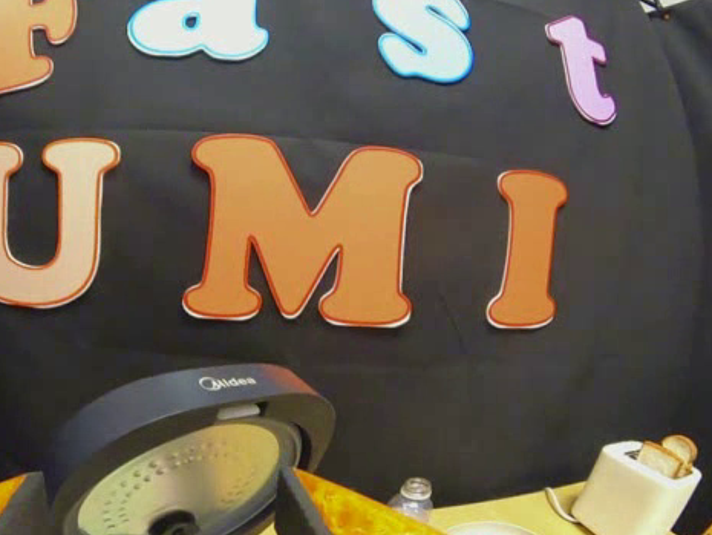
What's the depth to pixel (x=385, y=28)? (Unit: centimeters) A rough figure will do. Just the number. 74
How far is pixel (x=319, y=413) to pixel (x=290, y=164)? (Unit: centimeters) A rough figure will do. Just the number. 48
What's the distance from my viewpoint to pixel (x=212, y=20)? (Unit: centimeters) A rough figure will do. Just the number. 67
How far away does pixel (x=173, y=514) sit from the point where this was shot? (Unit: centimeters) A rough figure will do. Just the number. 31
